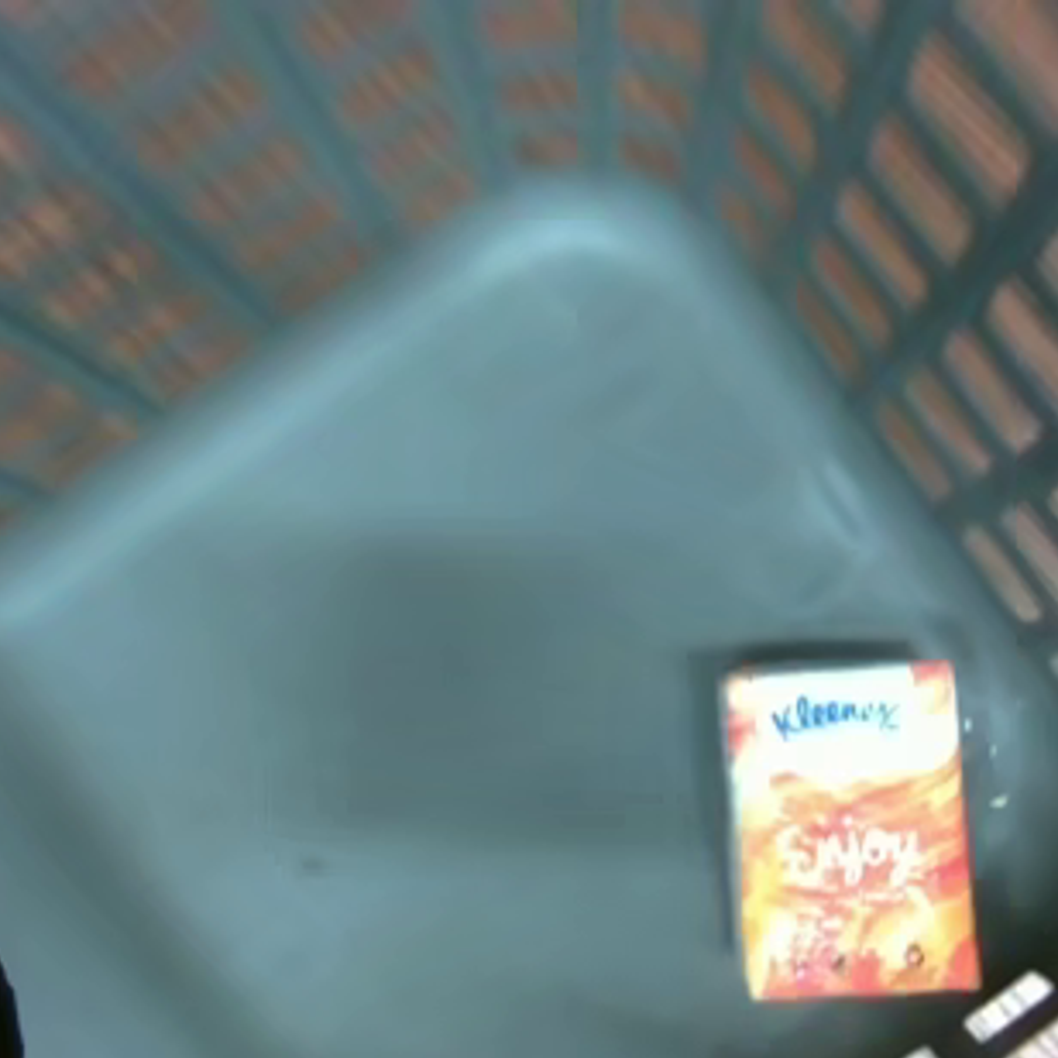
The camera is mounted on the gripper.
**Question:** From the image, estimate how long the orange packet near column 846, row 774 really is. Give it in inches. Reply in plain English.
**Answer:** It measures roughly 2.8 inches.

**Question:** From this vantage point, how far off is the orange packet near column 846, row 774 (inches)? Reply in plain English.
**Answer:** About 9.9 inches.

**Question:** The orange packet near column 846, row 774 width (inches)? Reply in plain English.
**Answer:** It measures about 2.0 inches.

